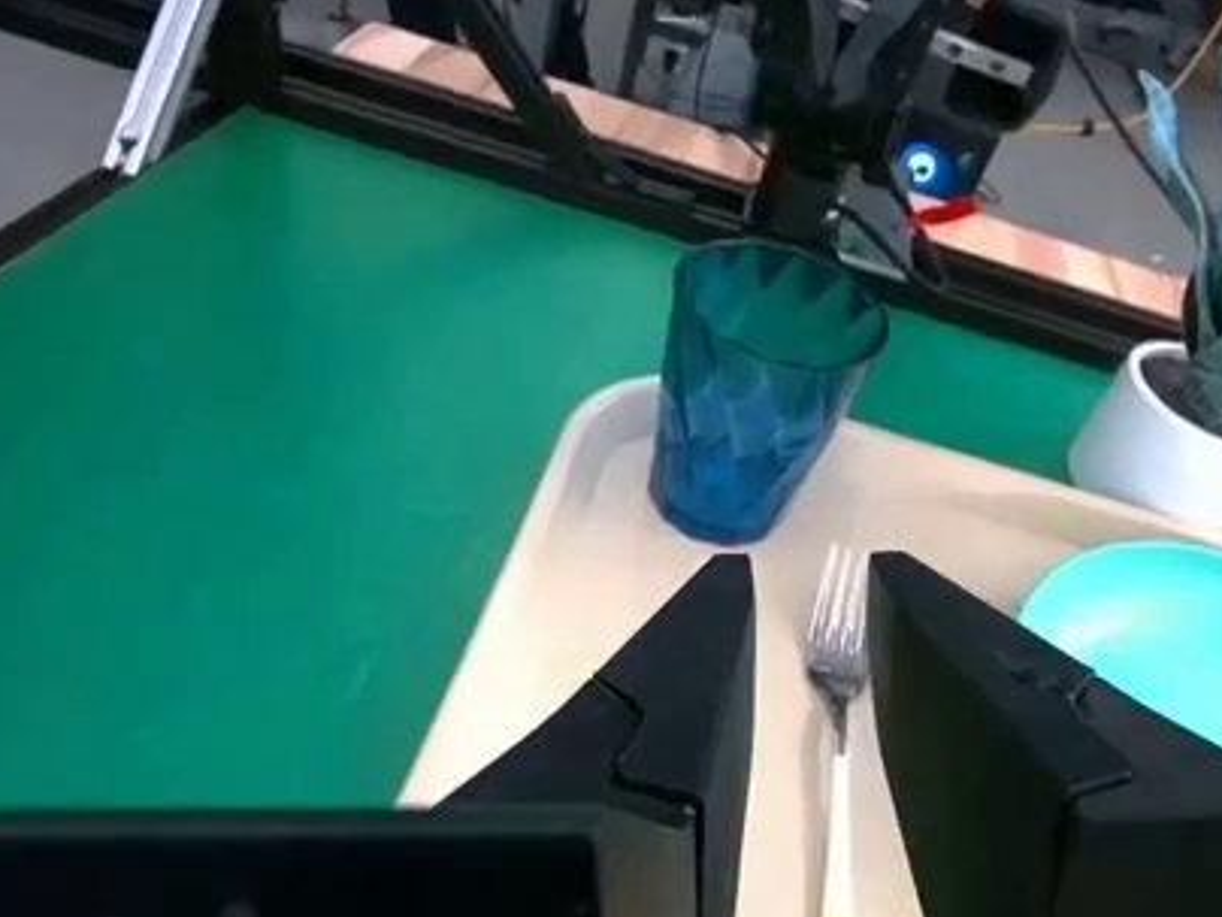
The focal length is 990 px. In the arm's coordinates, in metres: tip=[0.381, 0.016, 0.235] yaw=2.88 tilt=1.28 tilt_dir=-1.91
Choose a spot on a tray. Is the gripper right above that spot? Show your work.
Tray: at (908, 494)
Spot straight below the gripper: below the image
Offset right in the image ≈ 0.136 m
Offset up in the image ≈ 0.308 m
Image right, in the arm's axes = (cos(yaw), sin(yaw)) = (cos(2.88), sin(2.88)) = (-0.966, 0.259)
Image up, in the arm's axes = (-sin(yaw), cos(yaw)) = (-0.259, -0.966)
Move = offset right * image right + offset up * image up = 0.136 * (-0.966, 0.259) + 0.308 * (-0.259, -0.966) = (-0.211, -0.262) m
New position = tip + move = (0.381, 0.016) + (-0.211, -0.262) = (0.170, -0.246) m
Length of the move = sqrt((-0.211)^2 + (-0.262)^2) = 0.336 m
Lined up (within 0.02 m)? 0.336 >= 0.02, so no
